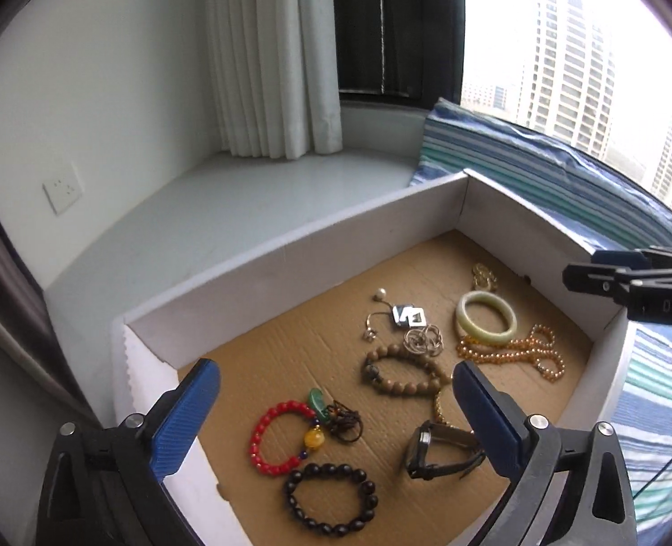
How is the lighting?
Daylight comes in from the window, and the view outside looks washed out.
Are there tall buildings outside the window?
Yes, there are.
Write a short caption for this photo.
Assorted bracelets and other jewelry lie in an open cardboard box by a window.
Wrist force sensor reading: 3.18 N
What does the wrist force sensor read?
The wrist force sensor reads 3.18 N.
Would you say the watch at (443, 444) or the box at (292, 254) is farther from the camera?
Of the two, the watch at (443, 444) and the box at (292, 254), the farther is the box.
